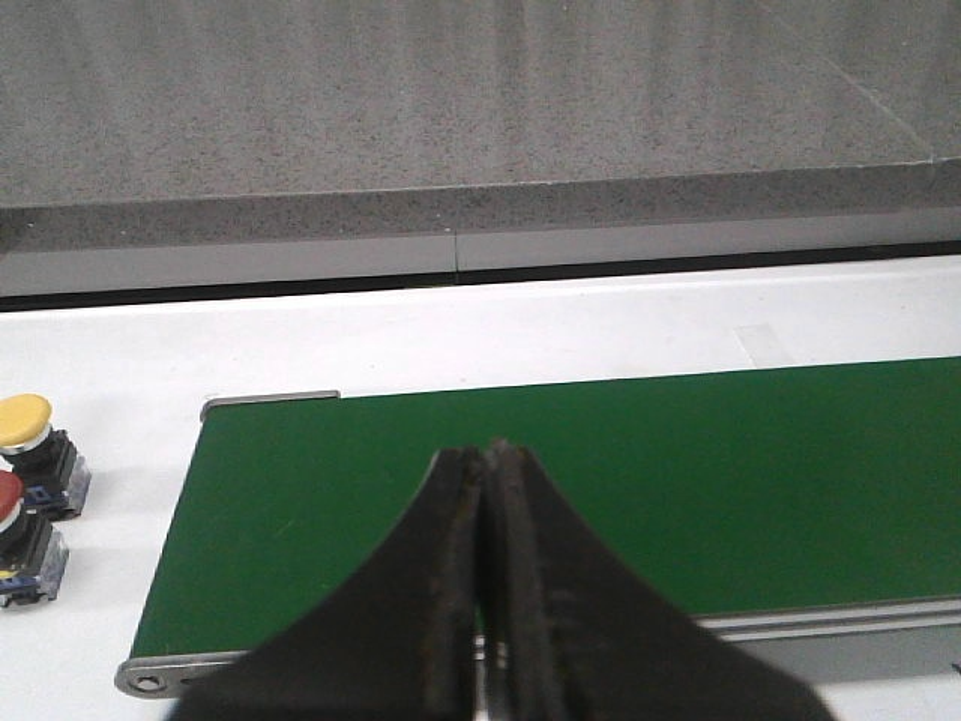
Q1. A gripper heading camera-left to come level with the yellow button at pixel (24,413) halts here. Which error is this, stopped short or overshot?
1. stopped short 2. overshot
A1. 1

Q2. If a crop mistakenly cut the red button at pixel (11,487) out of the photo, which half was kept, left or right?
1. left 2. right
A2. 2

